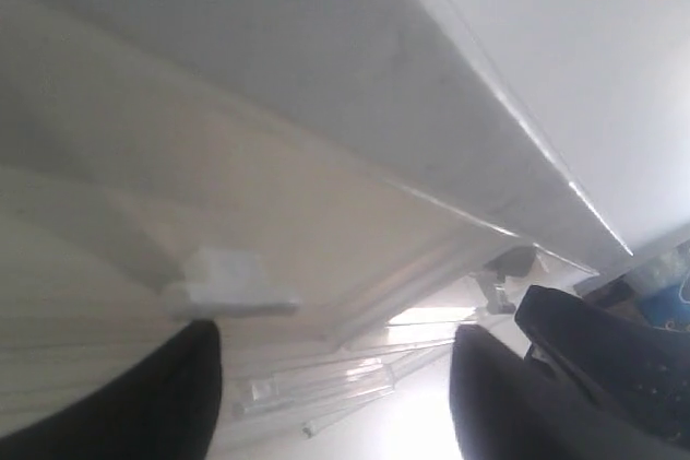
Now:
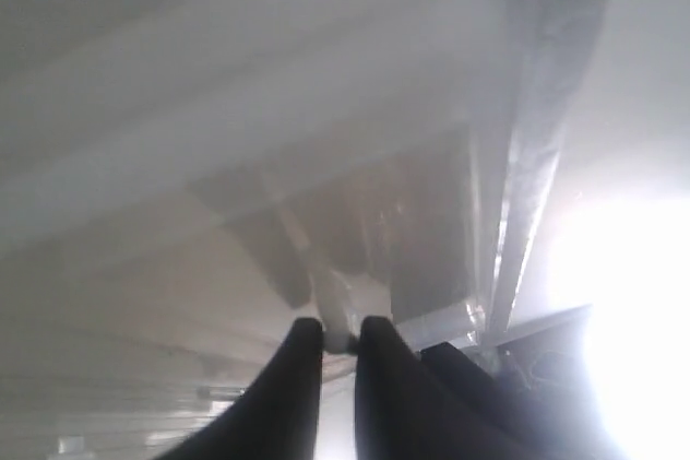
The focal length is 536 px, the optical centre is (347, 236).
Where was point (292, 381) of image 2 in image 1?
on the gripper
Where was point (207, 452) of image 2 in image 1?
on the gripper
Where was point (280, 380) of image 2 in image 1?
on the gripper
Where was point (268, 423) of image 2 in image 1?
on the gripper
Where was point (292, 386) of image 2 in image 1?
on the gripper
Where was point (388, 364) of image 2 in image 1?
on the gripper
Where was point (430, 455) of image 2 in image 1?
on the gripper
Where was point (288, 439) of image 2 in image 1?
on the gripper
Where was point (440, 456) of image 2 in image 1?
on the gripper
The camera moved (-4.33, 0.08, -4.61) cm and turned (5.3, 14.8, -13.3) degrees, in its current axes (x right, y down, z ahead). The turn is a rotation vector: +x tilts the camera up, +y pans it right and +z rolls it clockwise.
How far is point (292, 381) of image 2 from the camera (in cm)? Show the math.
In image 1: it moves with the camera, so can't triangulate
Depth by eye ~ 9.1 cm
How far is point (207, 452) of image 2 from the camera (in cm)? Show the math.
In image 1: it moves with the camera, so can't triangulate
Depth by eye ~ 6.5 cm
